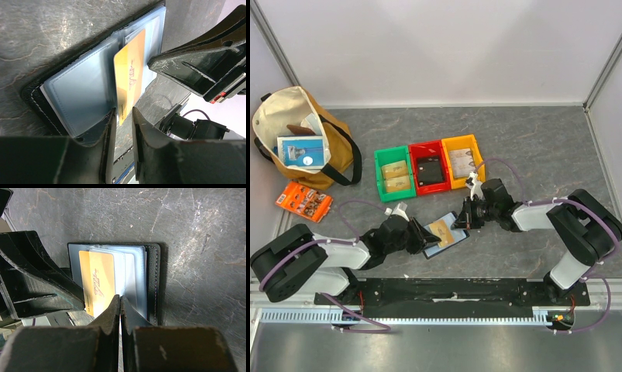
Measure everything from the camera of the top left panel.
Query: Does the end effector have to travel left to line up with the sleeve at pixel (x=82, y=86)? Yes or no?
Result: yes
